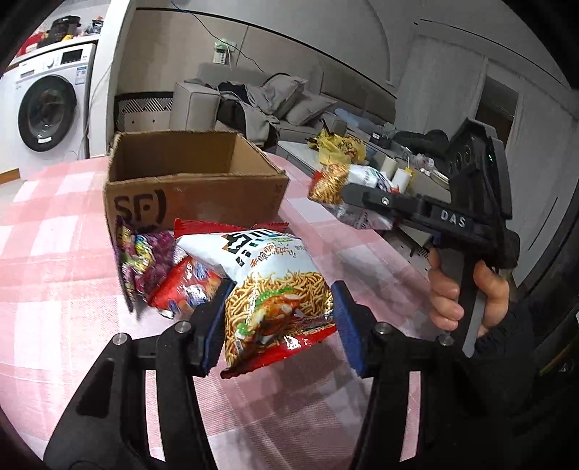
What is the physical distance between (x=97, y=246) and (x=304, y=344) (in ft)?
1.13

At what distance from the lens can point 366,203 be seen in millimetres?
142

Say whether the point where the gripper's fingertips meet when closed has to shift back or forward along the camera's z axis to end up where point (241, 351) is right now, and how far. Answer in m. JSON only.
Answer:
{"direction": "back", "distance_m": 0.046}

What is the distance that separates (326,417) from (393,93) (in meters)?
4.66

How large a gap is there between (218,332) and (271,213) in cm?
26.1

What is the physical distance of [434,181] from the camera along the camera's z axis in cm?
138.0

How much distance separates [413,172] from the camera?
141.6 centimetres

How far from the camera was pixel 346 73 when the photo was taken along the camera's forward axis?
2.58 metres

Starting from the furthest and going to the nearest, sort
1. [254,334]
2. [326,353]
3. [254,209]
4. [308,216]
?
1. [308,216]
2. [254,209]
3. [326,353]
4. [254,334]

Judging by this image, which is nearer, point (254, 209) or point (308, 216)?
point (254, 209)

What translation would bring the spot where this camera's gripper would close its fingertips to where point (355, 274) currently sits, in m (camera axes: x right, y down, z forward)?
(0.108, 0.034, 0.194)

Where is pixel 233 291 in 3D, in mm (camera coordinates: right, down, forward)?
(-24, 30, 101)

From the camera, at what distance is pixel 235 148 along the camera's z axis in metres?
0.42

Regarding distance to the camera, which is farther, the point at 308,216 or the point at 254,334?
the point at 308,216

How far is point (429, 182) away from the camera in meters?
1.38

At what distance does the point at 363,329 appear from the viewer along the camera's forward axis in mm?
75

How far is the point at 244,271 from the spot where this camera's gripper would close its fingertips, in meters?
0.03

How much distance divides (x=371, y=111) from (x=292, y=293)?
160.62 inches

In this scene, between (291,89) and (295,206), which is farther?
(291,89)

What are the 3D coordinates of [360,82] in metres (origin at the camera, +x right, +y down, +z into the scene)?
(1.176, -2.295, 2.778)

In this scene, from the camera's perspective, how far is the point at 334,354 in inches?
7.94

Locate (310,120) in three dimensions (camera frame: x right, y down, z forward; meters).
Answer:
(0.292, -1.231, 2.301)

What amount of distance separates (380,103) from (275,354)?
14.092 ft

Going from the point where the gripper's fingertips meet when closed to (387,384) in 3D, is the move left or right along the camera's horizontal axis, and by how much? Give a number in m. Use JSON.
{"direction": "right", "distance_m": 0.030}

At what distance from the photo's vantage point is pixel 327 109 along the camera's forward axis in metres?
2.32

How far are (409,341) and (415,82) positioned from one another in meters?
4.53

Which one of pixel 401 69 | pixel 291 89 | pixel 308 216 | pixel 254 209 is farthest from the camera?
pixel 401 69
